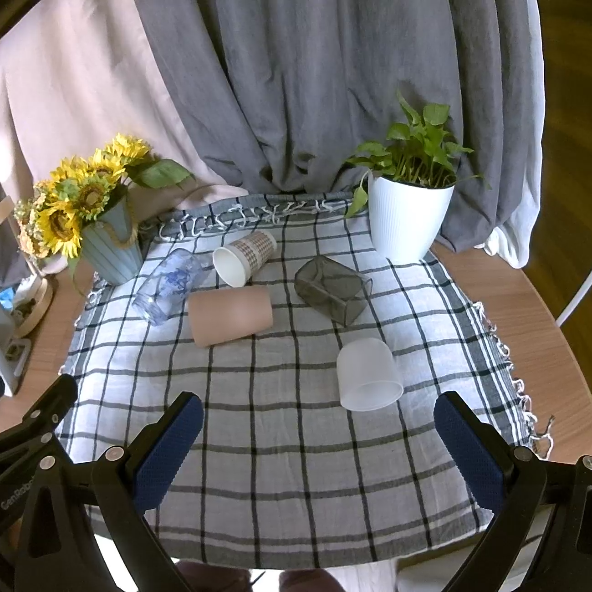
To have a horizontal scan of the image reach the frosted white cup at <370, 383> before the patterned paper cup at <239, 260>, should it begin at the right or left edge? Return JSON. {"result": "right"}
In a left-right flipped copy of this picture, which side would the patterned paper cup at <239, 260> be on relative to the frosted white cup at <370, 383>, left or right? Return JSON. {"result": "right"}
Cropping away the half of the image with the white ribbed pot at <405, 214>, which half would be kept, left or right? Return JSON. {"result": "left"}
